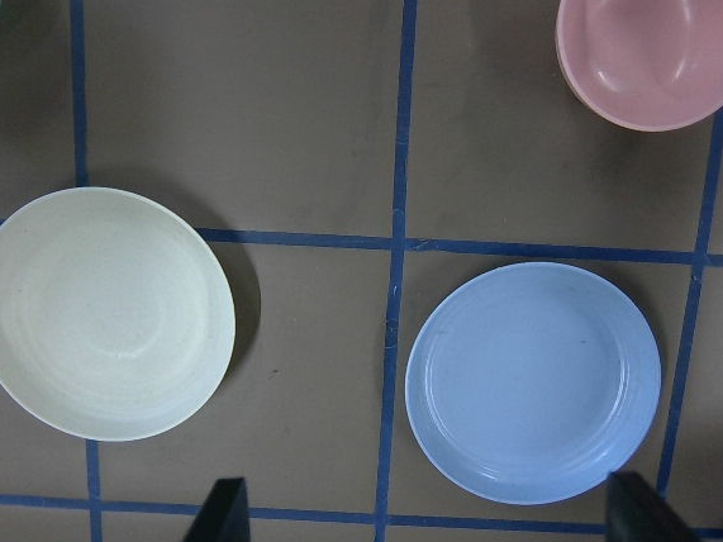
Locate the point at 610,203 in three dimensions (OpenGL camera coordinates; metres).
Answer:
(0.193, 0.052, -0.449)

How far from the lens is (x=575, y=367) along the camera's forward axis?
18.49 inches

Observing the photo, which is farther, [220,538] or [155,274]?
[155,274]

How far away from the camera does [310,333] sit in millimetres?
476

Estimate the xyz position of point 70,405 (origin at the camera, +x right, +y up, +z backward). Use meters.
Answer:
(-0.235, -0.109, -0.479)

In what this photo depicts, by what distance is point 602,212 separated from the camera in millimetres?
451

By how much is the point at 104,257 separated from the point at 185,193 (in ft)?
0.263

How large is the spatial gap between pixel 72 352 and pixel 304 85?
280 mm

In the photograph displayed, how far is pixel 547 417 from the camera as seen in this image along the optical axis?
1.568 feet

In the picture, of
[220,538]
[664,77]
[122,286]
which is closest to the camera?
[220,538]

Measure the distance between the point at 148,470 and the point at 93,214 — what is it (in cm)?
21.9

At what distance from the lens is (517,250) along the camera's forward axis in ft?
1.505

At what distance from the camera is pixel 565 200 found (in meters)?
0.450

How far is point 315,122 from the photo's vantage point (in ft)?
1.463

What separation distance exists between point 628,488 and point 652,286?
0.370 m

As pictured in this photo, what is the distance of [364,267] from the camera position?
1.525 feet

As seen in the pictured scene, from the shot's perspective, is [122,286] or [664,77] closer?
[664,77]

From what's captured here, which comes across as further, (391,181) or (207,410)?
(207,410)

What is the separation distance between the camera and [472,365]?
0.471m

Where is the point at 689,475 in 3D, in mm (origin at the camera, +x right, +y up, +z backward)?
(278, -173, -487)

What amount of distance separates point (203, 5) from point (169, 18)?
2.7 centimetres

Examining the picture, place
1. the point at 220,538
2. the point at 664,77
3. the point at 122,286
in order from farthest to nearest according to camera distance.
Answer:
the point at 122,286
the point at 664,77
the point at 220,538

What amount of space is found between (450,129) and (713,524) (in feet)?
1.333
